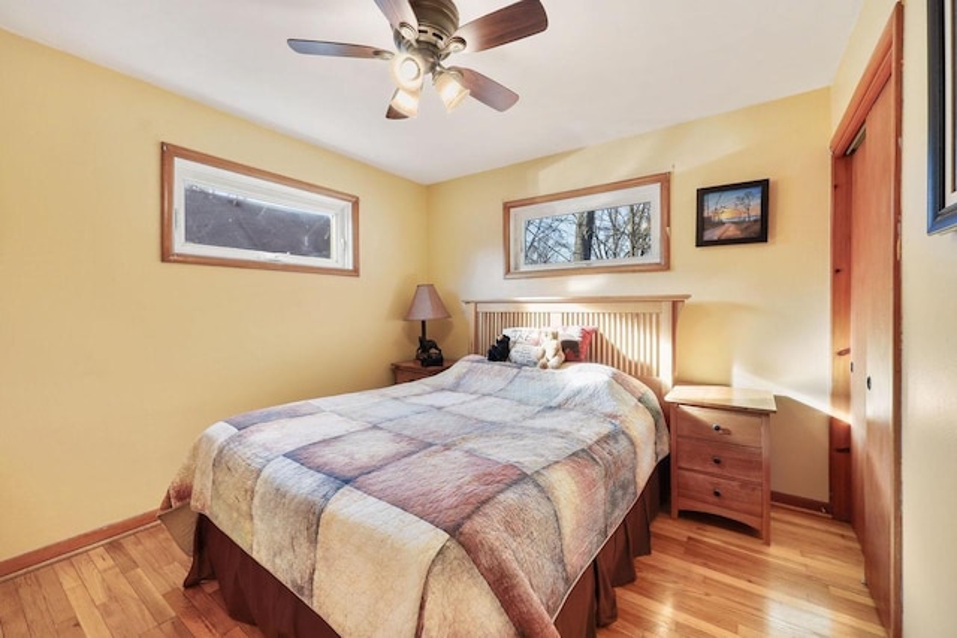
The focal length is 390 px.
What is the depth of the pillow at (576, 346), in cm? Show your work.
Opposite edges: (560, 334), (596, 334)
Physical size ~ 24.9 cm
Apparent size = 596 - 560 = 36 px
Distance from the camera = focal length * physical size / apparent size = 390 * 24.9 / 36 = 269.8 cm
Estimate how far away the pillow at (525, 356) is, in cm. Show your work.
Opposite edges: (509, 355), (541, 355)
Physical size ~ 22.2 cm
Apparent size = 541 - 509 = 32 px
Distance from the camera = focal length * physical size / apparent size = 390 * 22.2 / 32 = 270.6 cm
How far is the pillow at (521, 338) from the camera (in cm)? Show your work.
Opposite edges: (502, 334), (541, 331)
Physical size ~ 27.7 cm
Apparent size = sqrt((541 - 502)**2 + (334 - 331)**2) = 39 px
Distance from the camera = focal length * physical size / apparent size = 390 * 27.7 / 39 = 277.0 cm
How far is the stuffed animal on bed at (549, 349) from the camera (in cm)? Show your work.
Opposite edges: (555, 329), (549, 369)
Physical size ~ 26.5 cm
Apparent size = sqrt((555 - 549)**2 + (369 - 329)**2) = 40 px
Distance from the camera = focal length * physical size / apparent size = 390 * 26.5 / 40 = 258.4 cm
